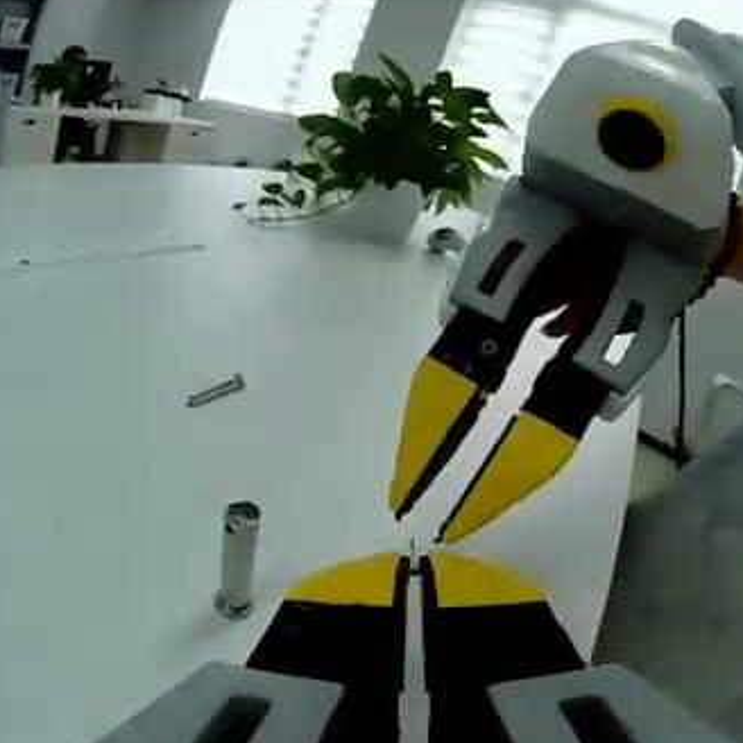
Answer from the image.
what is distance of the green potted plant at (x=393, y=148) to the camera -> 824mm.
